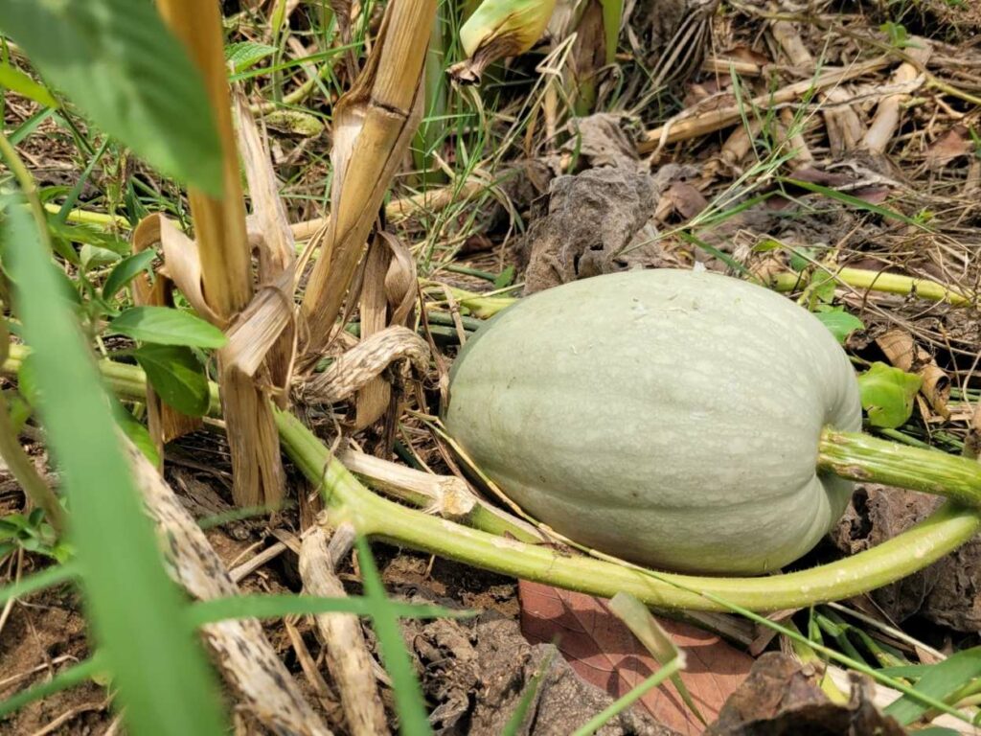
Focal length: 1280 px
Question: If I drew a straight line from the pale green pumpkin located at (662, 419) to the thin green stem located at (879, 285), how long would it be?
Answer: about 353 millimeters

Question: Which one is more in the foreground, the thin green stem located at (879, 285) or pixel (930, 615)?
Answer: pixel (930, 615)

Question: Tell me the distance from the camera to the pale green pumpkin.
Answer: about 731 millimeters

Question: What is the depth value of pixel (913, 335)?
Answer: about 959 millimeters

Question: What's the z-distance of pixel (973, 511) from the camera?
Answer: about 747 millimeters

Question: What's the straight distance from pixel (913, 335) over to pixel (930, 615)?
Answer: about 252 millimeters

